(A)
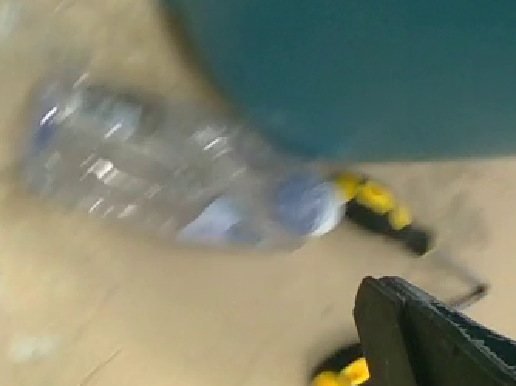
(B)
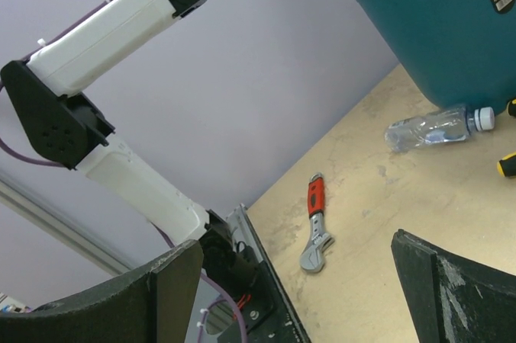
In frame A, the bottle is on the left.
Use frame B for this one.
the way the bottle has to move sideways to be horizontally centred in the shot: left.
